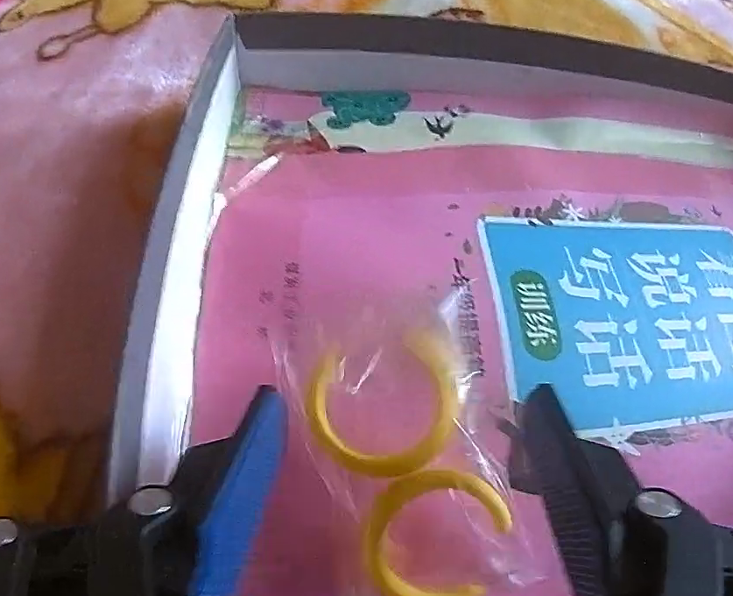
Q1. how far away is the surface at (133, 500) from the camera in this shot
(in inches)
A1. Close to 3.0 in.

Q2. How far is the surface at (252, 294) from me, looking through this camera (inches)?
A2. It's about 6.5 in away.

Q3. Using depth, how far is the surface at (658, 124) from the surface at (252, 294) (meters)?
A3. Roughly 0.206 m in a straight line.

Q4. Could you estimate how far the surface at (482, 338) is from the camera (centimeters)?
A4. Maybe 16.1 cm.

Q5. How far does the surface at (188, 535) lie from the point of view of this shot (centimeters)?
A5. That's 7.3 cm.

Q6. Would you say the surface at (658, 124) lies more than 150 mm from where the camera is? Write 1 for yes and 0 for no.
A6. 1

